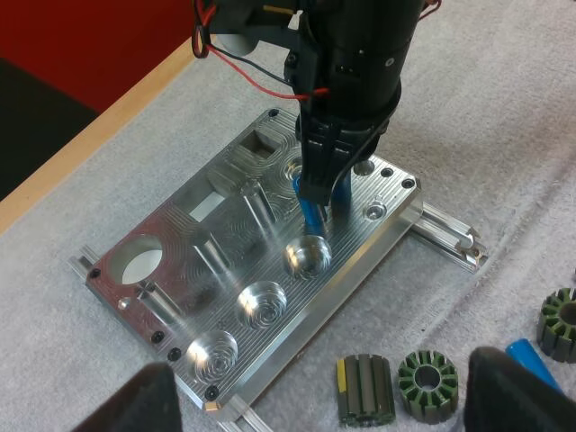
(1) Which is farther away in this picture, pixel (500,370) or pixel (103,311)?
Solution: Probably pixel (103,311).
(2) Camera-to-pixel (273,130) range?
Solution: About 50 centimetres.
(3) How far back from the lens is pixel (192,77)?
Solution: Around 66 centimetres.
(4) In this picture, how far from the camera is pixel (242,116)?
Solution: 60 centimetres, roughly.
(5) I want the one farther from the camera, pixel (84,115) or pixel (417,304).
Solution: Pixel (84,115) is more distant.
